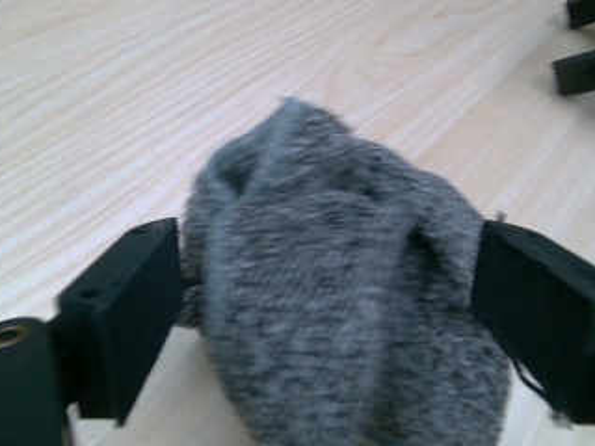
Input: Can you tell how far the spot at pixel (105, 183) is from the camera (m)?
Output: Approximately 0.195 metres.
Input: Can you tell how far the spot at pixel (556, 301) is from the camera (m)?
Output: Approximately 0.068 metres.
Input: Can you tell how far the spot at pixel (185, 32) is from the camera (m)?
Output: Approximately 0.264 metres.
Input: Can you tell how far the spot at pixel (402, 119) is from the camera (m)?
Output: Approximately 0.240 metres.
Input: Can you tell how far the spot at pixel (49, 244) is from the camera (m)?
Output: Approximately 0.175 metres.
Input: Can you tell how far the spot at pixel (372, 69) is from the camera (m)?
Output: Approximately 0.263 metres.
